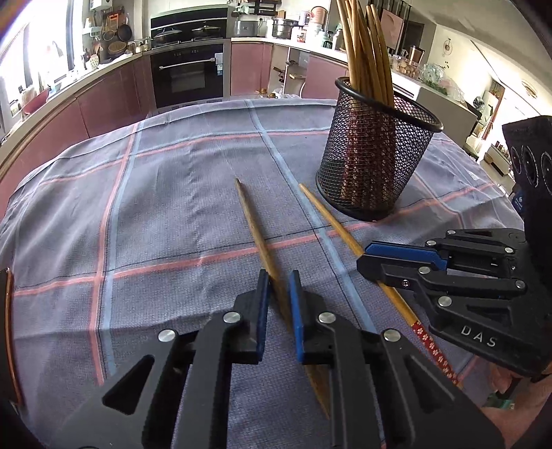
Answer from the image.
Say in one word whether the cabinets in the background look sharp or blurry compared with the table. Blurry
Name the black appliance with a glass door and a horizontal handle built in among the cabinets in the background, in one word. Oven
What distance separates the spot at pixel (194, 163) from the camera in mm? 190 mm
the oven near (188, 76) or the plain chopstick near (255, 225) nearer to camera the plain chopstick
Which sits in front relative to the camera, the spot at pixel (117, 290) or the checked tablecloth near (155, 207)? the spot at pixel (117, 290)
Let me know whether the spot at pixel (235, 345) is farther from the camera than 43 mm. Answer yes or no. yes
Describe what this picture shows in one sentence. A black gripper reaches over a table covered with a grey-blue checked cloth, where two wooden sticks lie near a black mesh holder full of more sticks, with a kitchen in the background.
